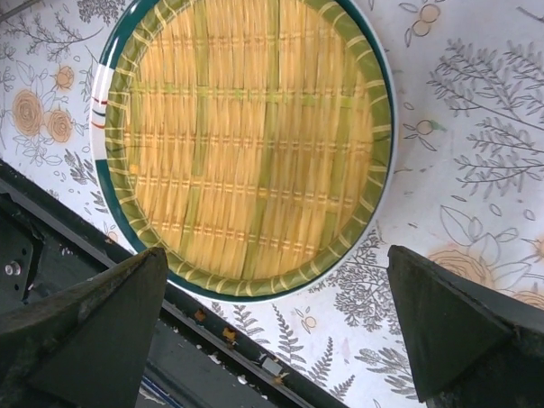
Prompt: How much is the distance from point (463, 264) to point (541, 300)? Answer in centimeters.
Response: approx. 4.1 centimeters

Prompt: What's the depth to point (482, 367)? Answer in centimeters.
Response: approx. 7.9 centimeters

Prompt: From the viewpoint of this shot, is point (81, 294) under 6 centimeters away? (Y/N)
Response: N

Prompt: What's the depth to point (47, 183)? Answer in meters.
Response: approx. 0.340 meters

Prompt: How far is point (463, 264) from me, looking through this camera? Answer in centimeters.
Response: approx. 21.1 centimeters

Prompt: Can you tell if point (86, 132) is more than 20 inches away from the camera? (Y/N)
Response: N

